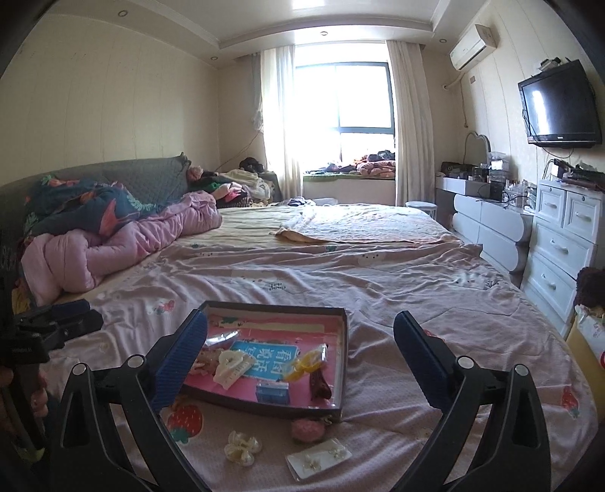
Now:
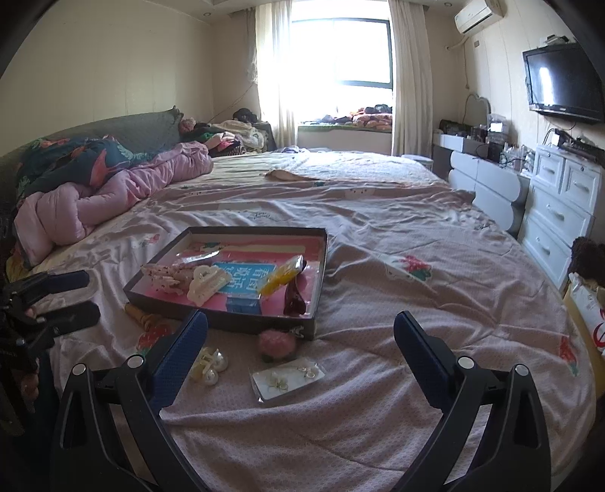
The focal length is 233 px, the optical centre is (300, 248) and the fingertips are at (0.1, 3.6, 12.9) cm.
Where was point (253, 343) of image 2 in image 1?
[285, 427]
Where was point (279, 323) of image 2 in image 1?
[309, 412]
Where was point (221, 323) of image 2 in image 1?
[253, 410]
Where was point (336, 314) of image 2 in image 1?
[359, 397]
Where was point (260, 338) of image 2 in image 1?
[293, 427]
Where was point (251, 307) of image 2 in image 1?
[281, 396]
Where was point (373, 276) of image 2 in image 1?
[391, 356]
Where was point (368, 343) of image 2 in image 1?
[389, 423]
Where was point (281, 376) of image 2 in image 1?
[314, 458]
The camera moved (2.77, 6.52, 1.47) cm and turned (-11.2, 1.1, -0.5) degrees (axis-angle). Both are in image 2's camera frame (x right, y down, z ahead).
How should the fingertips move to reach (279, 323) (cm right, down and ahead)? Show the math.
Match in image 1: (309, 412)
Lens distortion: too large to triangulate
Depth by eye ~ 24.2 cm
Right of the camera ~ -2.3 cm
Down from the camera ~ 8.1 cm
From the fingertips = (right, down, depth) - fingertips = (-2.3, 8.1, 24.2) - (0.1, 3.6, 12.9) = (-2.4, 4.5, 11.3) cm
Is that point where the fingertips would close? no
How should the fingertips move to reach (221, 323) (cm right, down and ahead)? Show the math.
Match in image 1: (253, 410)
Lens distortion: too large to triangulate
Depth by eye ~ 26.1 cm
Right of the camera ~ -9.5 cm
Down from the camera ~ 9.0 cm
From the fingertips = (right, down, depth) - fingertips = (-9.5, 9.0, 26.1) - (0.1, 3.6, 12.9) = (-9.6, 5.4, 13.2) cm
Is that point where the fingertips would close? no
